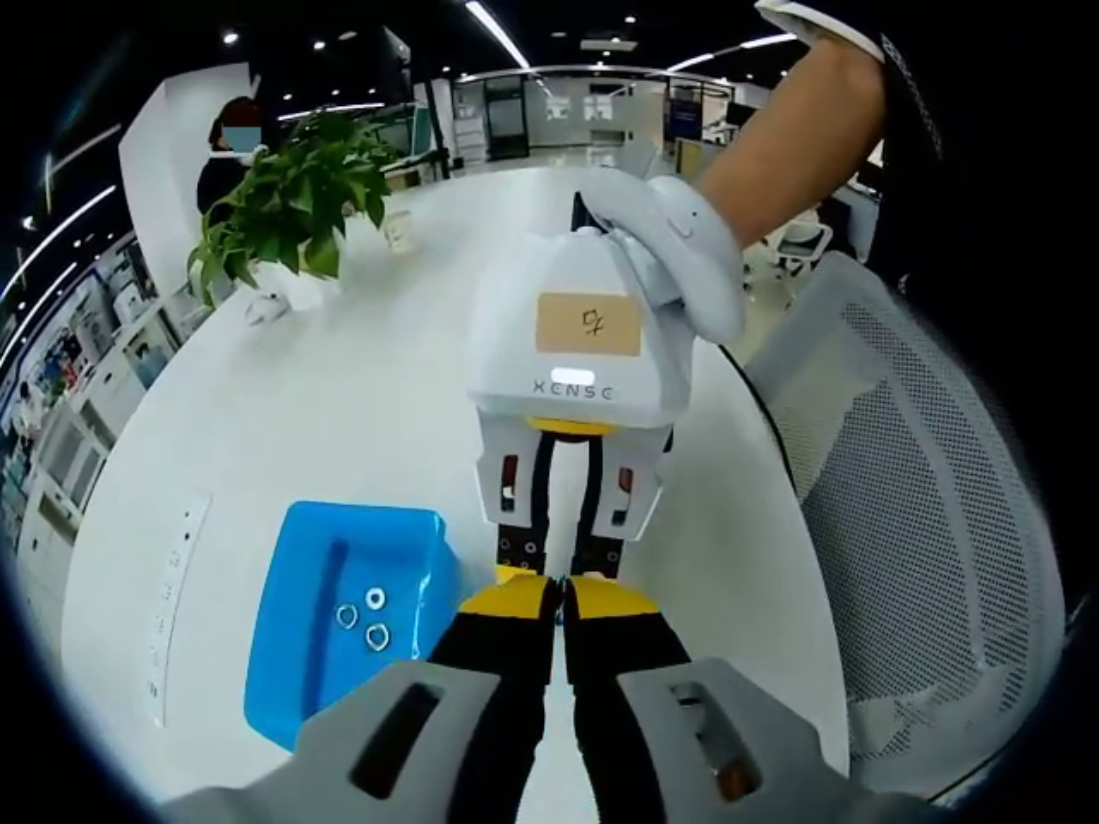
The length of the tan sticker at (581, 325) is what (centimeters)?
2.5 cm
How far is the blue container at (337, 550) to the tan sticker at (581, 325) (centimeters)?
25.2 cm
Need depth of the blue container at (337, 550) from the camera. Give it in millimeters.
224 mm
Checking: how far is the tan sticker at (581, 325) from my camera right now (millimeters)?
88 mm
